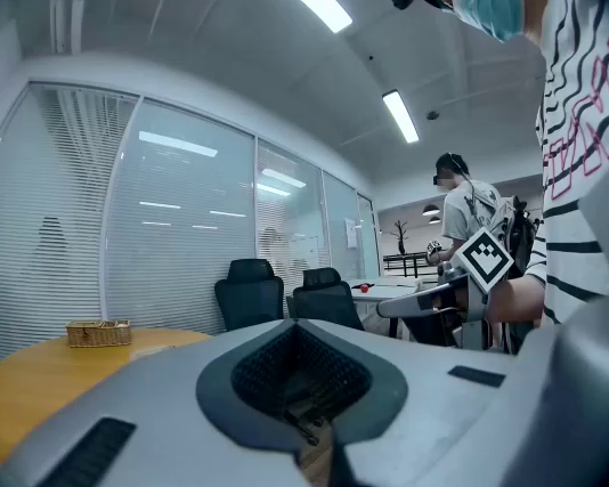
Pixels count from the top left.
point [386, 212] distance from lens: 157.5 inches
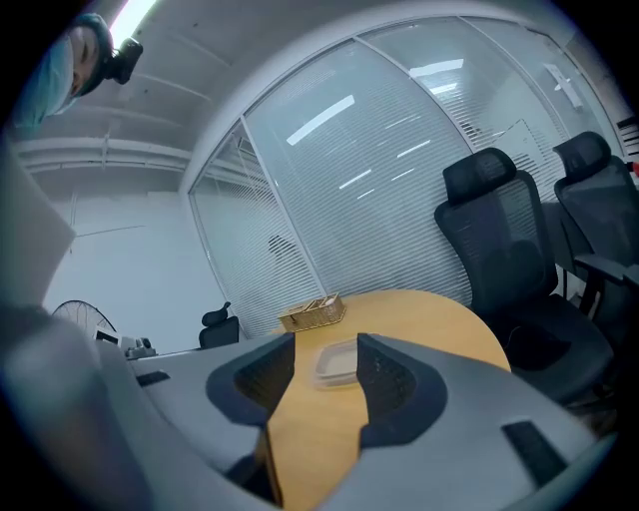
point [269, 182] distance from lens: 36.4 inches
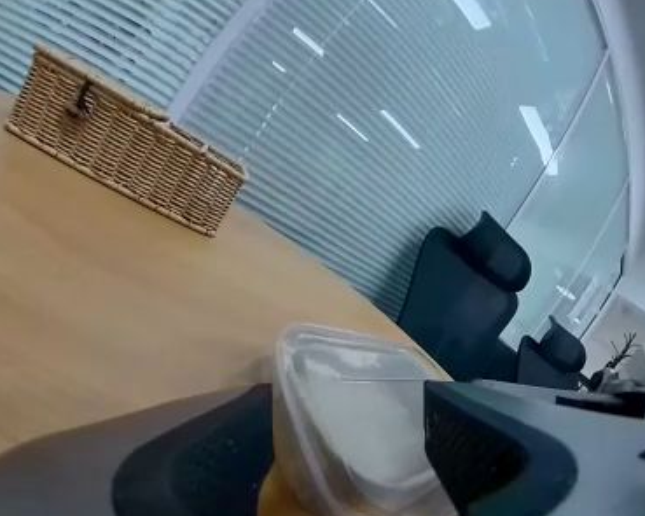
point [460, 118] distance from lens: 26.7 inches
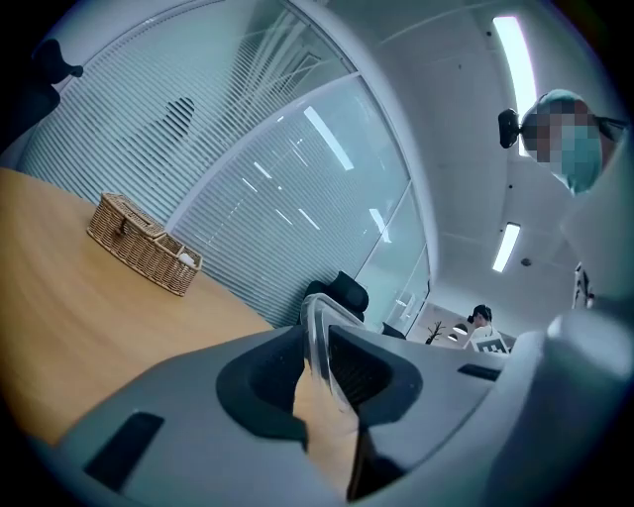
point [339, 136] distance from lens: 30.8 inches
